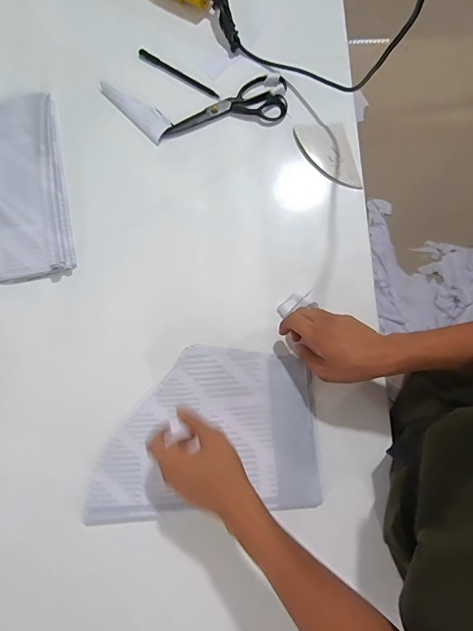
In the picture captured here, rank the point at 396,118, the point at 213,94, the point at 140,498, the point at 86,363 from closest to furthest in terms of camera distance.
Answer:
the point at 140,498
the point at 86,363
the point at 213,94
the point at 396,118

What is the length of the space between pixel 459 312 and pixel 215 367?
1.164 meters

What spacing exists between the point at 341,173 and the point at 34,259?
487 mm

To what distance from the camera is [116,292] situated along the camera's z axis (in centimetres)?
63.4

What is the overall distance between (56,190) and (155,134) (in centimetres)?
18.0

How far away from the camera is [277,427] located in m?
0.559

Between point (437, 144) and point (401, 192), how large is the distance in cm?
23.1

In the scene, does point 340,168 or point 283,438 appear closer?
point 283,438

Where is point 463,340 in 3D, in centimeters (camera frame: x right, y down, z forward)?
(24.3, 2.6, 43.2)

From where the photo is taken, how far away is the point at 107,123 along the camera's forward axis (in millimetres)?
669

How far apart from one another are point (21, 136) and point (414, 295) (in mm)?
1285

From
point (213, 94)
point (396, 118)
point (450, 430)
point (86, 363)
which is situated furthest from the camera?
point (396, 118)

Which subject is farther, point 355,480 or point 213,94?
point 213,94

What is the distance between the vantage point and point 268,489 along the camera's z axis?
1.763 ft

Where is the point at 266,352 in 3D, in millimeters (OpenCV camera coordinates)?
(42, 54, 581)

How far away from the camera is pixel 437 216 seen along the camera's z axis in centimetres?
177.3

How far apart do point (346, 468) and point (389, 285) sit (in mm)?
1009

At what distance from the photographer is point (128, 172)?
0.657 meters

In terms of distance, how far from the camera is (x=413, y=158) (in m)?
1.778

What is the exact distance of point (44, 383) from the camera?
59.0 cm

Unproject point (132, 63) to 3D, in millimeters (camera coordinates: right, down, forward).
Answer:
(-176, -424, 683)

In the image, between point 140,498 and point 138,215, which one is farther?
point 138,215

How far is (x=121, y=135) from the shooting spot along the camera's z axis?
664 millimetres
